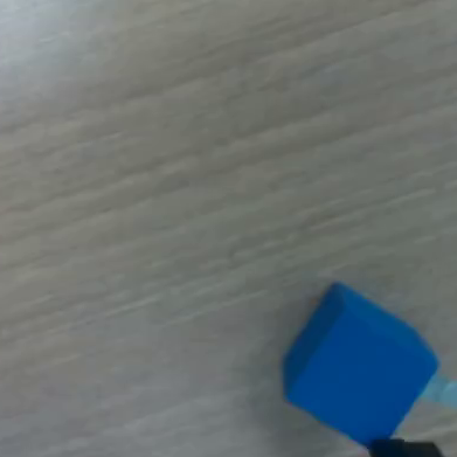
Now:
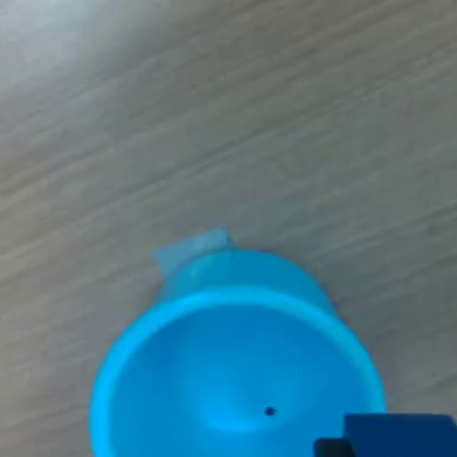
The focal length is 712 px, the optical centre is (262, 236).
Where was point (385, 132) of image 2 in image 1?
[156, 361]
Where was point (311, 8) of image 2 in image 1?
[46, 163]
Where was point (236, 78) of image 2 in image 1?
out of view
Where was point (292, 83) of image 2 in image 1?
[12, 272]
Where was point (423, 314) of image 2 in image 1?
out of view
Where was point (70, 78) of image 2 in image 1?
out of view
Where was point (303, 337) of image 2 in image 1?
out of view
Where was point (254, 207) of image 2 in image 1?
out of view
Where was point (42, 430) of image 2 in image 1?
out of view
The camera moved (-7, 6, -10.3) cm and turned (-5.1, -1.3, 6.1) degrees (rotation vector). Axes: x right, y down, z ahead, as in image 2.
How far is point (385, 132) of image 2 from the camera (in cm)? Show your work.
In image 1: (156, 361)
Lens distortion: small
Without the rotation = (156, 361) rotated by (5.1, 1.3, -6.1) degrees = (184, 306)
Parallax in x = 184 - 385 = -201 px
Pixels from centre = 184 - 262 = -78 px
Depth = (focal length * move right - pixels from centre * move ahead) / parallax = (712 * (-7) - (-78) * (-10.3)) / (-201) = (-4984 - 803.4) / (-201) = -5787.4 / (-201) = 28.8 cm
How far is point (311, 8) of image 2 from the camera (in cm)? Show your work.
In image 1: (46, 163)
Lens distortion: small
Without the rotation = (46, 163) rotated by (5.1, 1.3, -6.1) degrees = (51, 122)
Parallax in x = 51 - 311 = -260 px
Pixels from centre = 51 - 262 = -211 px
Depth = (focal length * move right - pixels from centre * move ahead) / parallax = (712 * (-7) - (-211) * (-10.3)) / (-260) = (-4984 - 2173.3) / (-260) = -7157.3 / (-260) = 27.5 cm
